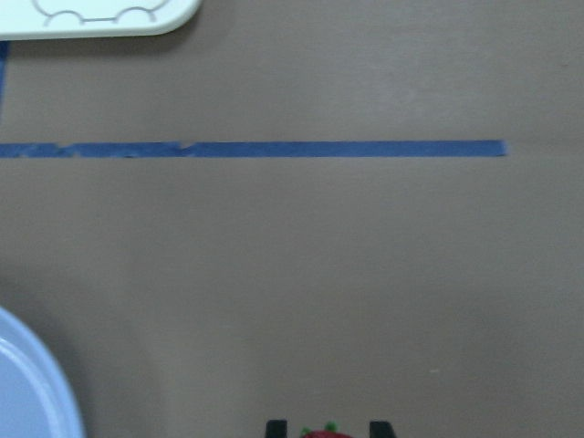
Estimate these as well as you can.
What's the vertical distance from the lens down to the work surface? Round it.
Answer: ~10 inches.
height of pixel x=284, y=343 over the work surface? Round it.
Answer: ~0 inches.
